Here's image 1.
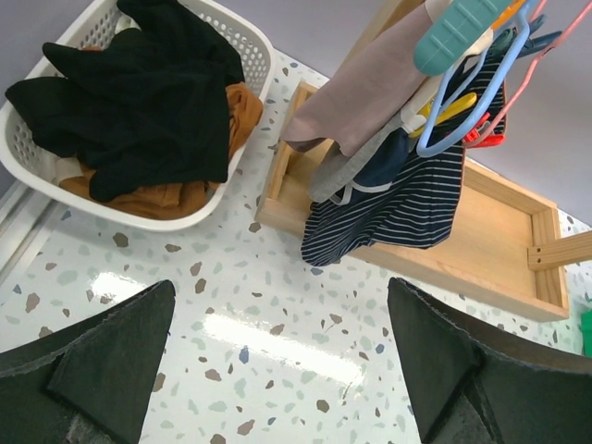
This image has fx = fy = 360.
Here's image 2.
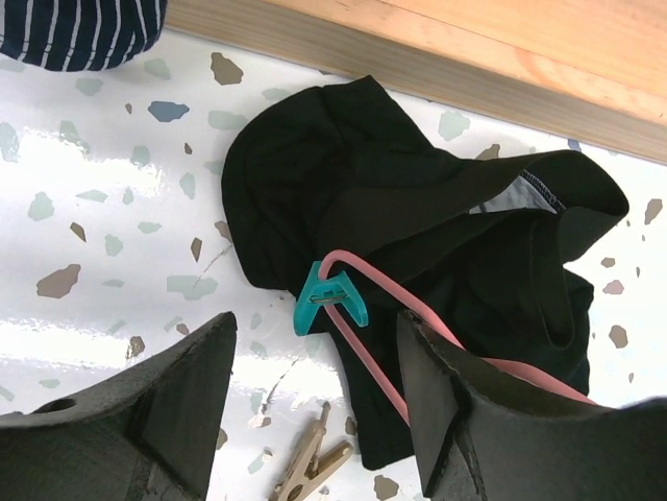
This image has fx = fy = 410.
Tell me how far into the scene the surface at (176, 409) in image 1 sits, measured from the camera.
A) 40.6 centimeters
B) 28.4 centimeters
A
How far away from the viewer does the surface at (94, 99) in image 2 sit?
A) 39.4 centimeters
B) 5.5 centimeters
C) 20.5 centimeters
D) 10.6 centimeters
C
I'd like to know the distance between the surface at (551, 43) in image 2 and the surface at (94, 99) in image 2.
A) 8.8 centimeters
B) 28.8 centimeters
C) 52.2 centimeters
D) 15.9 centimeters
B
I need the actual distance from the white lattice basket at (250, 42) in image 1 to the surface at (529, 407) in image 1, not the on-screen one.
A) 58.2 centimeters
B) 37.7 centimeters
A
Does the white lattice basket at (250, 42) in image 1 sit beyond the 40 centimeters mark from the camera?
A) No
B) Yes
B
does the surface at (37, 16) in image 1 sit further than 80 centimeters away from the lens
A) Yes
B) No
B
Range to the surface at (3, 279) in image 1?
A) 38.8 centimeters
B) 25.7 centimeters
A
